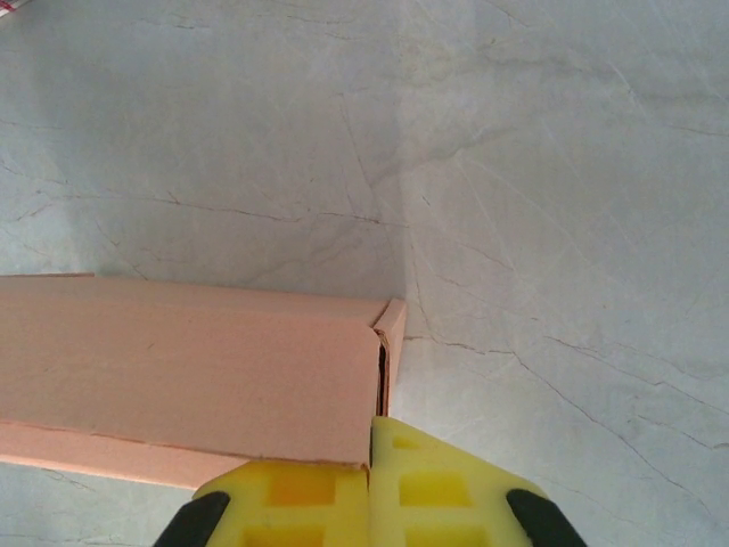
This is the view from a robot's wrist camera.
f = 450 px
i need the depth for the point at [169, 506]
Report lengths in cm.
22.9 centimeters.
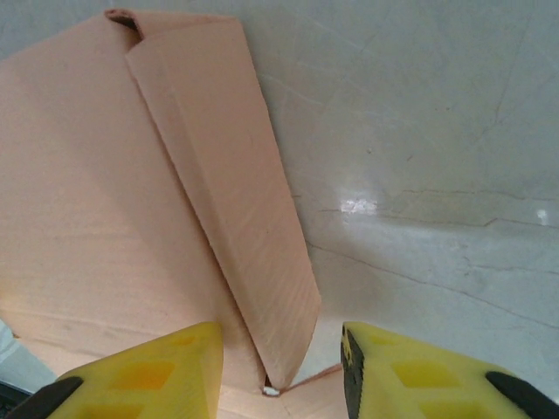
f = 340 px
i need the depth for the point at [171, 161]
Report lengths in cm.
7.1 centimeters.
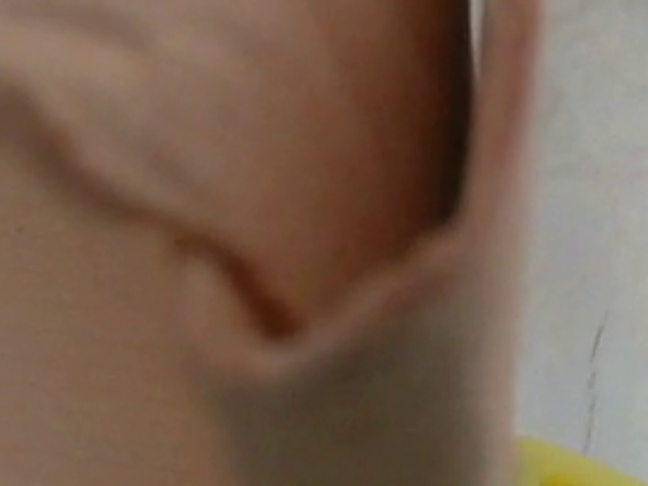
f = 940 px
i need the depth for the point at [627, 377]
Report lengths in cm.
27.6 centimeters.
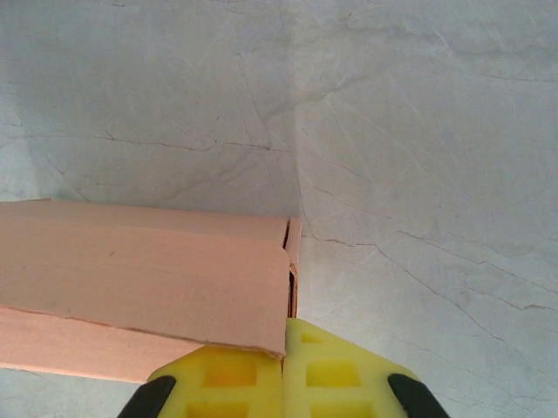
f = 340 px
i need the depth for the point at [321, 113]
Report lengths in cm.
19.7 centimeters.
